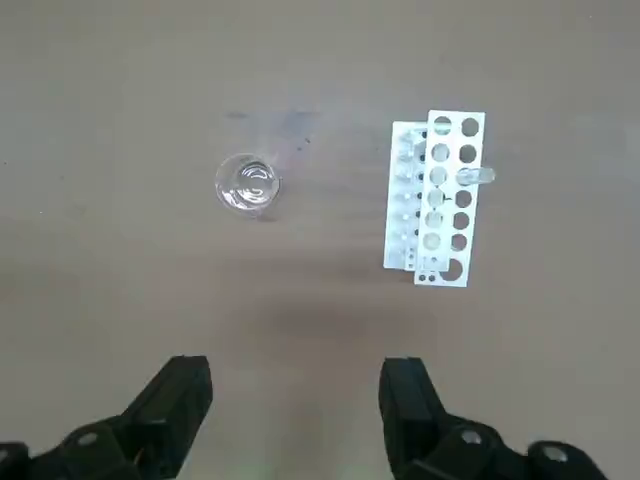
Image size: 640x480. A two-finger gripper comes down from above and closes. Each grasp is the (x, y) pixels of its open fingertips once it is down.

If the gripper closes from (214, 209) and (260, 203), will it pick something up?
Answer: No

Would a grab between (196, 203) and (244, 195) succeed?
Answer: No

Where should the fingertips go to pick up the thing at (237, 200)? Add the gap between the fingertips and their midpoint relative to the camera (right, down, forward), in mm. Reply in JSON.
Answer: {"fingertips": [[231, 220], [254, 176]], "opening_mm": 76, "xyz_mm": [-121, -68, 581]}

